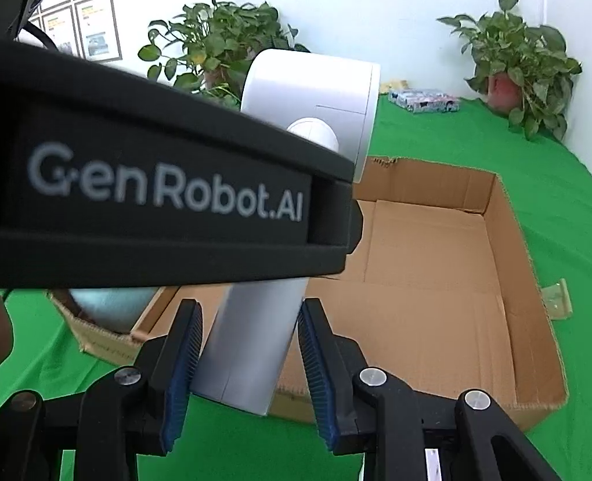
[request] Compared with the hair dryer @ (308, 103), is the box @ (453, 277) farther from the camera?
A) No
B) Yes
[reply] B
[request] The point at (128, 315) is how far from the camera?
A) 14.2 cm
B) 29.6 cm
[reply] B
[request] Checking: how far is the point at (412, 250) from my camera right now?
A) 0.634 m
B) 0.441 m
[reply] B
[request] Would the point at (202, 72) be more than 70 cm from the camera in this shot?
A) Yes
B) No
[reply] A
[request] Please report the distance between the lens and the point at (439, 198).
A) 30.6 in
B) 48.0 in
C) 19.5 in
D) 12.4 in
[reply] C
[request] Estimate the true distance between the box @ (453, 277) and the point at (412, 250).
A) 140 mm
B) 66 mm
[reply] B
